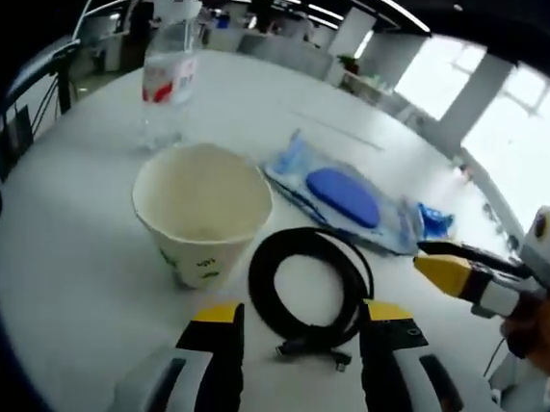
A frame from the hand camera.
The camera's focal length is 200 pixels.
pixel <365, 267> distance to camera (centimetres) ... 18
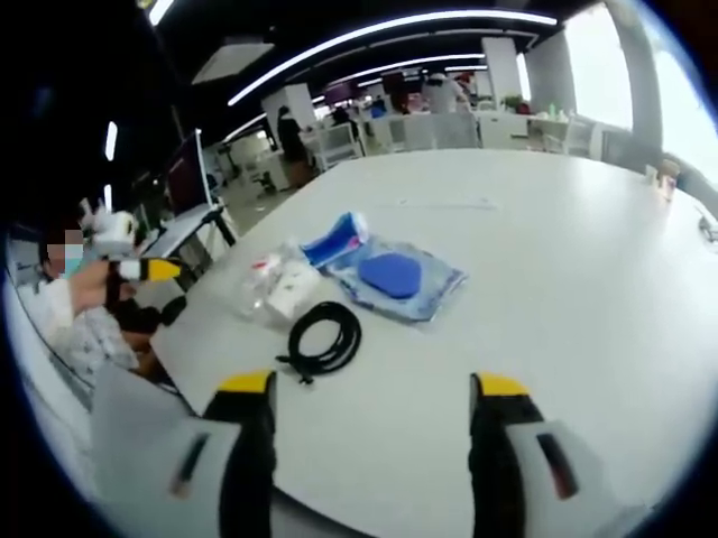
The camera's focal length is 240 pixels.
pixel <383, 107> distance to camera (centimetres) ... 451
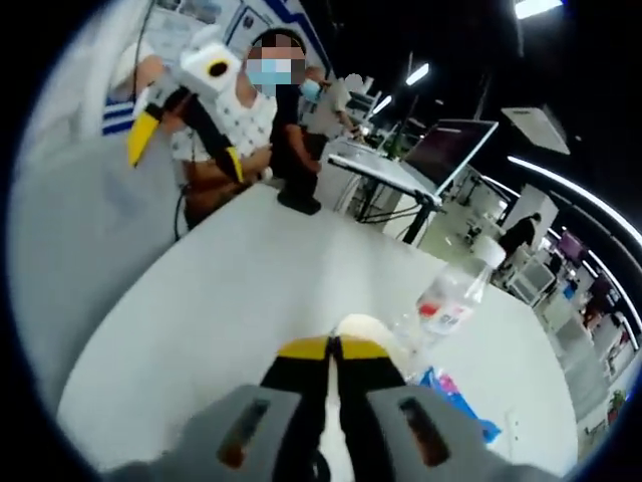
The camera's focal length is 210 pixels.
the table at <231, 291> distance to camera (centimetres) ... 22
